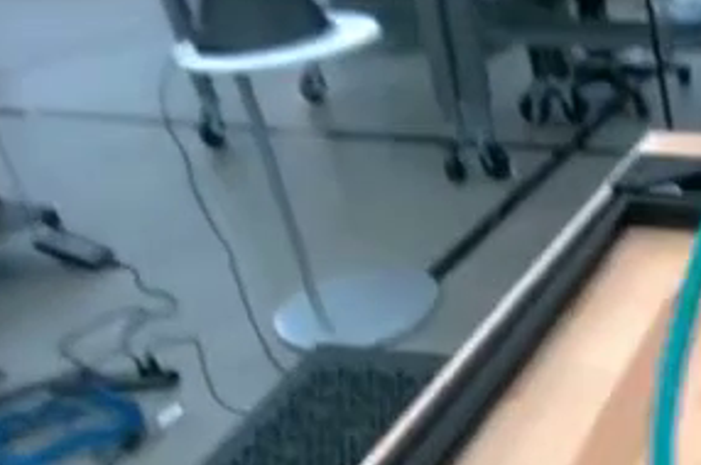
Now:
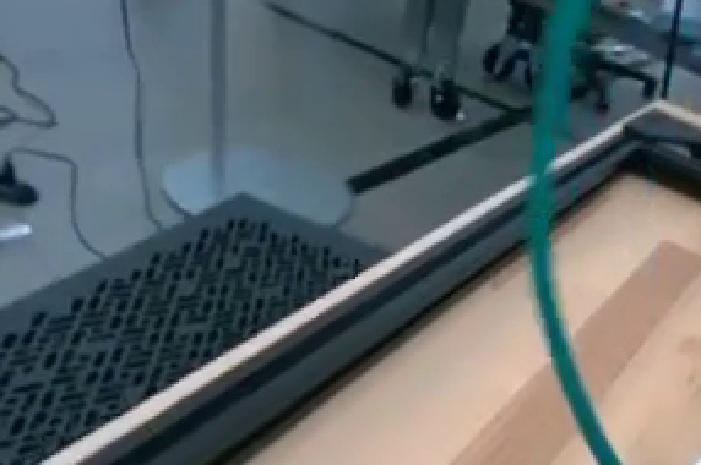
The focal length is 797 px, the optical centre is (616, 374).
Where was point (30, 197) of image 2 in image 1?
[174, 379]
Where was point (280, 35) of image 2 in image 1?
[336, 157]
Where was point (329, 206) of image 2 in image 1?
[417, 303]
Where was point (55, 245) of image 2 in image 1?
[204, 415]
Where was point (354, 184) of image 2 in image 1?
[434, 272]
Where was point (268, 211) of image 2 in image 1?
[343, 354]
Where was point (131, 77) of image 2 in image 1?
[224, 243]
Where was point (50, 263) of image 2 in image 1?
[205, 430]
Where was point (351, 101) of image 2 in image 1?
[413, 195]
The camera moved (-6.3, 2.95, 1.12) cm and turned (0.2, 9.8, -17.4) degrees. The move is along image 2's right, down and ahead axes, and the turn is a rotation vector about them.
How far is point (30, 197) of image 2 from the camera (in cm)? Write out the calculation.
In image 1: (174, 379)
Lens distortion: too large to triangulate
Depth ≈ 154.9 cm
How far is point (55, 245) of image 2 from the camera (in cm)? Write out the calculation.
In image 1: (204, 415)
Lens distortion: too large to triangulate
Depth ≈ 147.1 cm
